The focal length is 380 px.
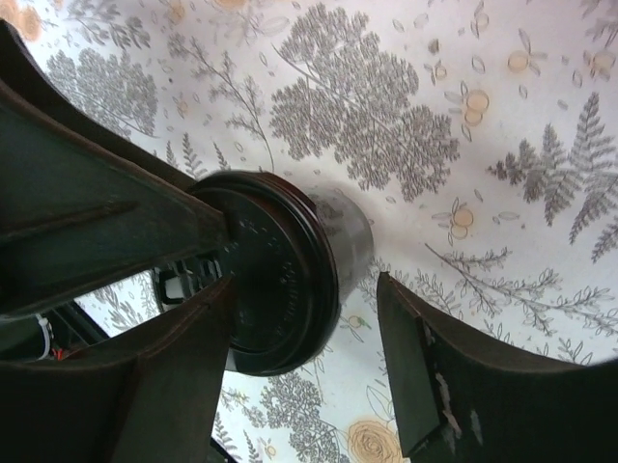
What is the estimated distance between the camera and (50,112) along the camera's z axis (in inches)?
6.87

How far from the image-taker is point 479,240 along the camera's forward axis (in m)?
0.202

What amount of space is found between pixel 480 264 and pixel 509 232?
0.022m

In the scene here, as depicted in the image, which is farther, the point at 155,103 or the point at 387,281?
the point at 155,103

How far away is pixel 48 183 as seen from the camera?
0.381ft

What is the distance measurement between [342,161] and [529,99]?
0.333 feet

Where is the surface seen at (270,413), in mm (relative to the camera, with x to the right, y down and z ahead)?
(-30, 137, 292)

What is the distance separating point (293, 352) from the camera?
145mm

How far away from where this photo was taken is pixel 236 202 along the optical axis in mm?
145

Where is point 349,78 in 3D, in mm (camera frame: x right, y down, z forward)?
(23, -92, 220)

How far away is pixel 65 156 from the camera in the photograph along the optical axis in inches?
4.58

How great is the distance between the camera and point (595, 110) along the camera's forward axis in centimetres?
17.0

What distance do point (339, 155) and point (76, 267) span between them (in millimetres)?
154

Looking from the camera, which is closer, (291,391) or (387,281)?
(387,281)

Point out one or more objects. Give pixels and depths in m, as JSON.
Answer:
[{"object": "lid", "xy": [274, 285], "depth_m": 0.142}]

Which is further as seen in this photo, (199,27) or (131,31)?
(131,31)

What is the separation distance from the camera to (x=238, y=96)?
25.8 cm

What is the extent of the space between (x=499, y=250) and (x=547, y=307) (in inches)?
1.45
